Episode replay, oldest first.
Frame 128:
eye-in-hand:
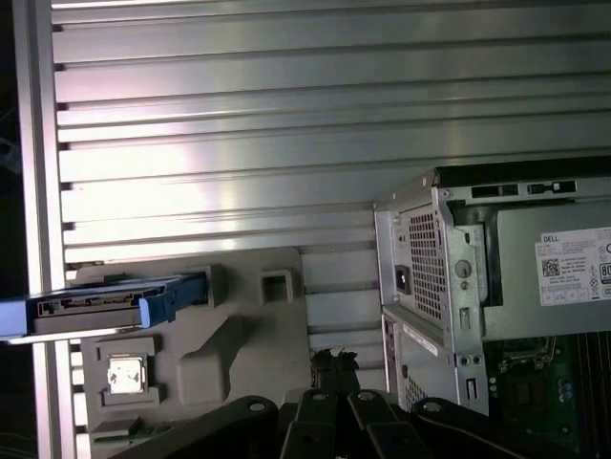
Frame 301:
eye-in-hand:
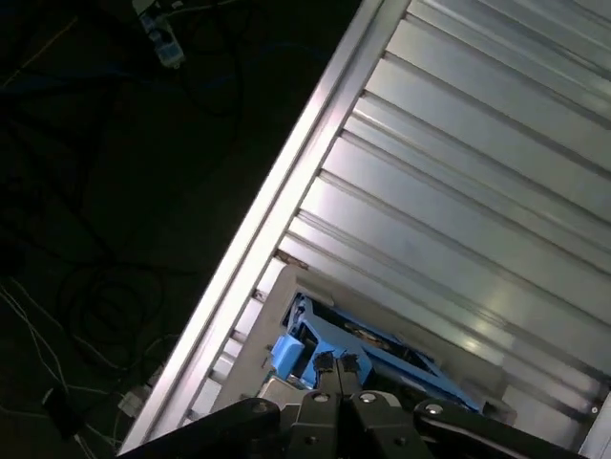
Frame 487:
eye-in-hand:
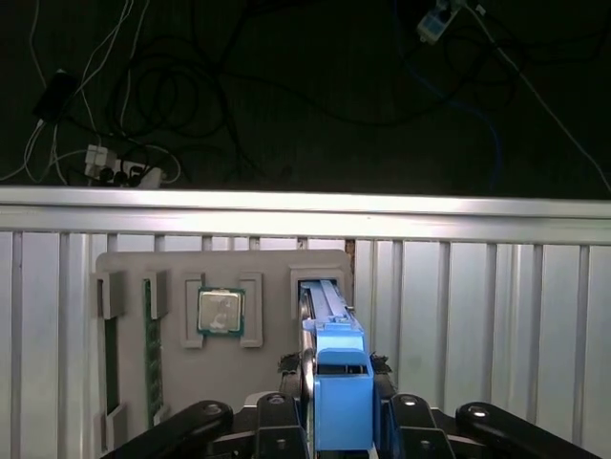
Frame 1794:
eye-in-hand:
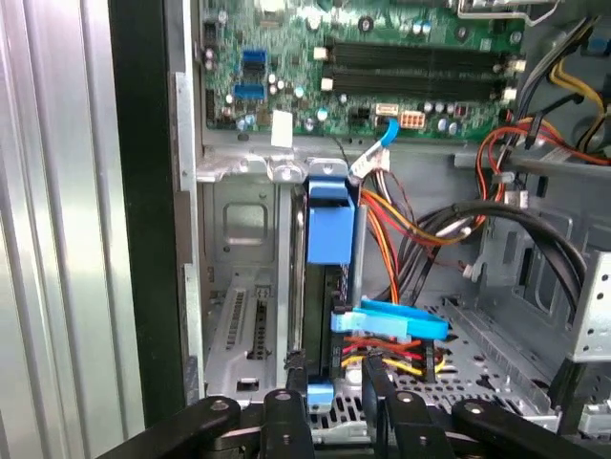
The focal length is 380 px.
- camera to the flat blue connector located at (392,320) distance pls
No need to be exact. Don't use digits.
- eighteen centimetres
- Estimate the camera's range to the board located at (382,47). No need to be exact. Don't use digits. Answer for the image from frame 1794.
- twenty-eight centimetres
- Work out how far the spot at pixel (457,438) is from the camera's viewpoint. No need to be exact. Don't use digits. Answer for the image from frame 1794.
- ten centimetres
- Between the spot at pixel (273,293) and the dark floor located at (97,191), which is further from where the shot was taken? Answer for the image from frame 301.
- the dark floor located at (97,191)
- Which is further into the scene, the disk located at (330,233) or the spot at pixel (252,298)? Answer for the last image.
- the spot at pixel (252,298)
